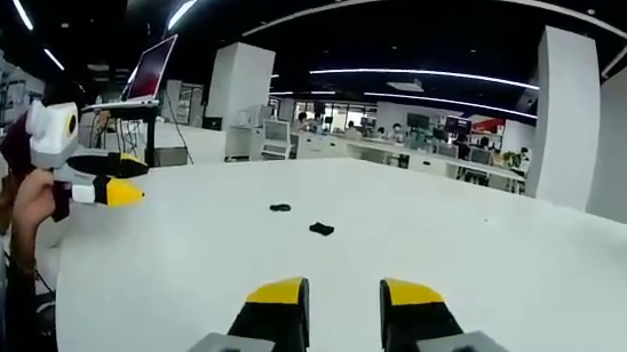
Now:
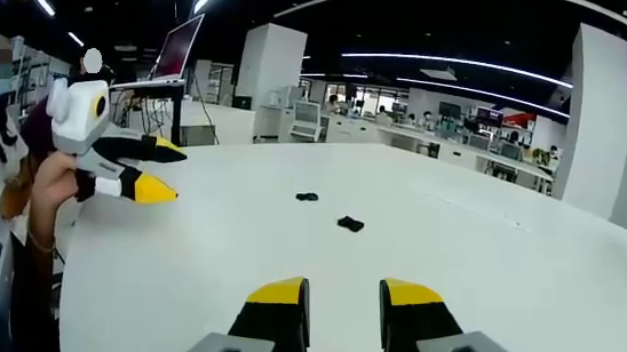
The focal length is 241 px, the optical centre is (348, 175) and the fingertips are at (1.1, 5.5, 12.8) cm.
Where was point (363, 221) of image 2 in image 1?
[333, 226]
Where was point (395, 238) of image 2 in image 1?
[366, 239]
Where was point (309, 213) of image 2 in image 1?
[282, 222]
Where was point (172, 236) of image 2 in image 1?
[150, 247]
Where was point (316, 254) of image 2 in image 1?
[292, 258]
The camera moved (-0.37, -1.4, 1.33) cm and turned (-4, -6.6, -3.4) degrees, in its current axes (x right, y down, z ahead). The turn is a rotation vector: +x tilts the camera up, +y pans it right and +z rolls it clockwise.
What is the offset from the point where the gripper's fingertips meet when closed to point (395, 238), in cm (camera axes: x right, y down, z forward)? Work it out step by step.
Match in image 1: (366, 239)
Lens distortion: small
Corrected for the turn = (366, 239) rotated by (4, 6.6, 3.4) degrees = (390, 224)
Shift in y = 224 - 238 = -14 px
Pixels from centre = 224 - 175 = 49 px
Depth = (focal length * move down - pixels from centre * move ahead) / shift = (241 * (-1.4) - 49 * 1.33) / (-14) = (-337.4 - 65.17) / (-14) = -402.57 / (-14) = 28.8 cm
Right of the camera ≈ 5.9 cm
Down from the camera ≈ 7.7 cm
Offset = (right, down, depth) - fingertips = (5.9, 7.7, 28.8) - (1.1, 5.5, 12.8) = (4.8, 2.2, 16.0) cm
Would closing now pinch that exact spot? no
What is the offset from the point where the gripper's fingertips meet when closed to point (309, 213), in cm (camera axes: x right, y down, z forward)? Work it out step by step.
Match in image 1: (282, 222)
Lens distortion: too large to triangulate
Depth by eye ≈ 32.6 cm
Right of the camera = (x - centre x) * depth / focal length = (309 - 348) * 32.6 / 241 = -5.3 cm
Down from the camera = (y - centre y) * depth / focal length = (213 - 175) * 32.6 / 241 = 5.1 cm
Offset = (right, down, depth) - fingertips = (-5.3, 5.1, 32.6) - (1.1, 5.5, 12.8) = (-6.4, -0.4, 19.8) cm
Would closing now pinch that exact spot? no
